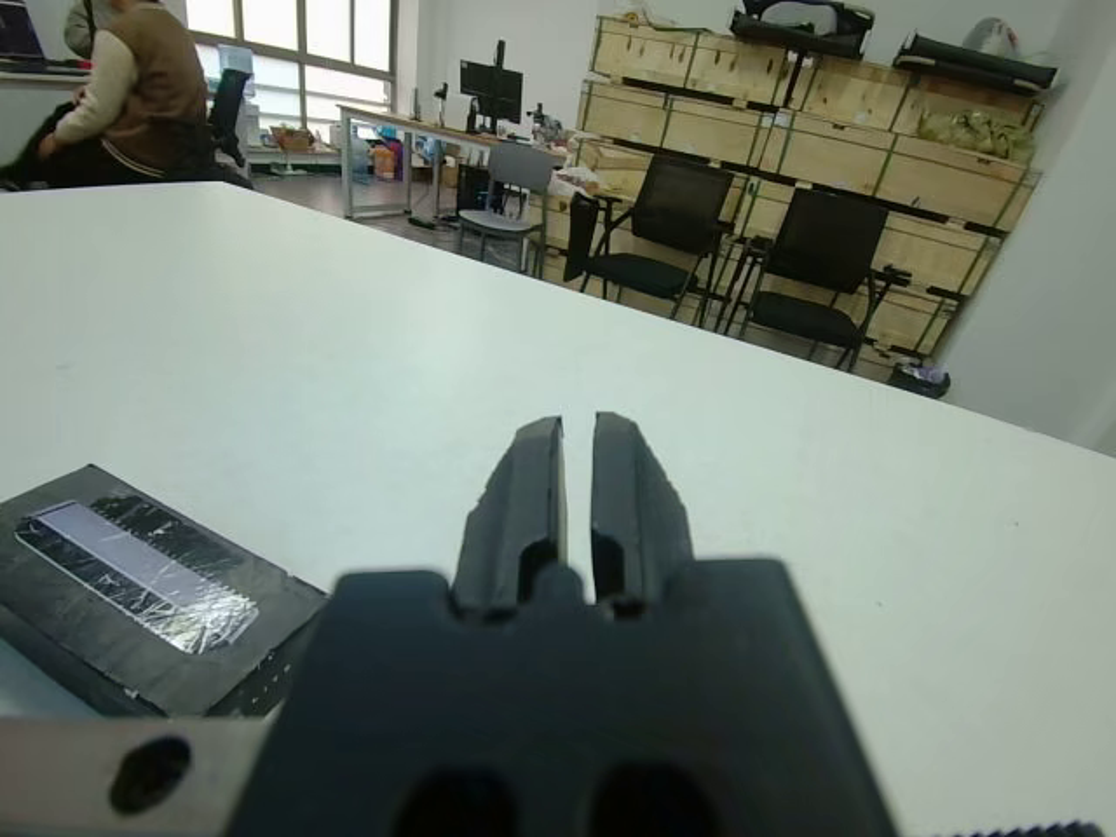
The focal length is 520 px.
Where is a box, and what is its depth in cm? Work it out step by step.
Position in the image: (133, 623)
Edges: (86, 701), (187, 518)
Span in pixels = sqrt((187 - 86)^2 + (701 - 518)^2) = 209 px
True span: about 6.3 cm
Distance from the camera = focal length * true span / span in pixels = 520 * 6.3 / 209 = 15.7 cm
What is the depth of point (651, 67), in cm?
281.9
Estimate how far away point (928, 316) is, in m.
2.543
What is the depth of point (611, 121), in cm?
295.5
